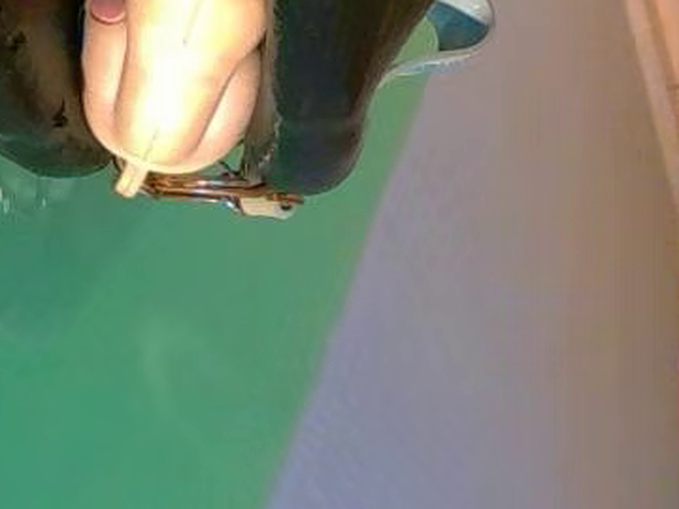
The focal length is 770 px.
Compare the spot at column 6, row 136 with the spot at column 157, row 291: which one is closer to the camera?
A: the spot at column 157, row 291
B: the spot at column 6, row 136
B
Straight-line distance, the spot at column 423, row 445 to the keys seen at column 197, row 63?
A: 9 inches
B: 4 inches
A
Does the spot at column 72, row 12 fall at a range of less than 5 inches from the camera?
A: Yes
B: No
A
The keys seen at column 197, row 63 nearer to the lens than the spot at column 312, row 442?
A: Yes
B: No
A
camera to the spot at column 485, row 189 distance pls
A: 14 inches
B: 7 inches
A
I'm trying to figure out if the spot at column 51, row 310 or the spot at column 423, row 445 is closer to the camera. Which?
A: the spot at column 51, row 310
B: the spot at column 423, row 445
A
